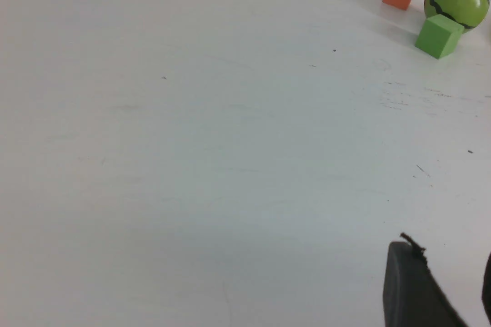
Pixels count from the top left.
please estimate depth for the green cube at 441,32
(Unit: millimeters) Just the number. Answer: 459
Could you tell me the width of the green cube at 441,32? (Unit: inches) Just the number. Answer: 1.8
